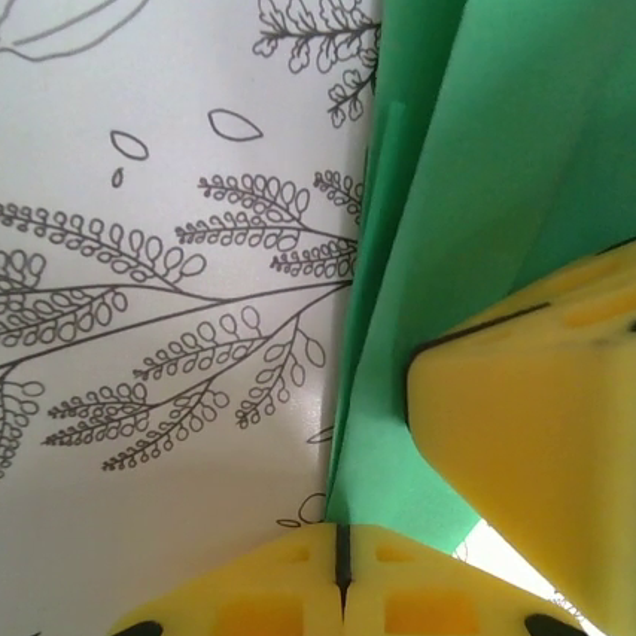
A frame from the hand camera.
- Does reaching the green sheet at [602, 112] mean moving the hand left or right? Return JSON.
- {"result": "right"}
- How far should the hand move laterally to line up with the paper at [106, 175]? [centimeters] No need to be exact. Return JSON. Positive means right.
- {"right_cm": -3}
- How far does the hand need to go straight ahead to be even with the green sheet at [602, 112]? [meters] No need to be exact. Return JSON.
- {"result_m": 0.04}
